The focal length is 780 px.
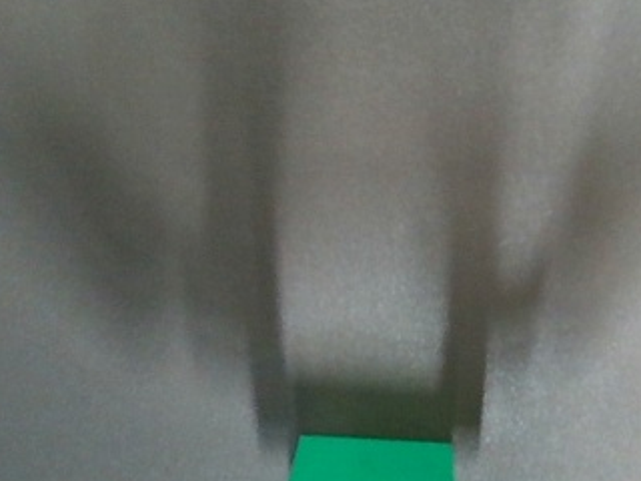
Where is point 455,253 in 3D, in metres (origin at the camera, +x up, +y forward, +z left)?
(-0.003, 0.158, -0.028)

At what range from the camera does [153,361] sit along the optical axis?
178mm

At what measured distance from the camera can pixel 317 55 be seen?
5.86 inches

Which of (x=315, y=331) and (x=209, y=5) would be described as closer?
(x=209, y=5)

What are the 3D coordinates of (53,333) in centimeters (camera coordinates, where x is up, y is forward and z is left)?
(-2.1, 17.9, 5.9)

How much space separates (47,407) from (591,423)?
0.125 meters

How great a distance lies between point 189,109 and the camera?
0.157 m

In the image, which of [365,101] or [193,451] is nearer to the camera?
[365,101]

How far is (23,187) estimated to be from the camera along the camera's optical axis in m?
0.168

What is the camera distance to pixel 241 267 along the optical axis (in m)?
0.167

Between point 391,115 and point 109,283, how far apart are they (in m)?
0.071

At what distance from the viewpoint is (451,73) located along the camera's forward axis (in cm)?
14.6

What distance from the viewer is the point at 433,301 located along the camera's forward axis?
163mm

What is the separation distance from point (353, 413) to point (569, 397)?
49 millimetres

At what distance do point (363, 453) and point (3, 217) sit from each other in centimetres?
9.1

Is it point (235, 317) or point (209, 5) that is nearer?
point (209, 5)

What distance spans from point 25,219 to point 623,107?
12.3cm

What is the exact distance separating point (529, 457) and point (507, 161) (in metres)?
0.070

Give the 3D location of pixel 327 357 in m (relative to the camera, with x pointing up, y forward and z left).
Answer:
(-0.026, 0.171, -0.002)

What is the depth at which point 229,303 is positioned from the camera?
0.170 m

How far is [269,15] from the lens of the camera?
0.148m
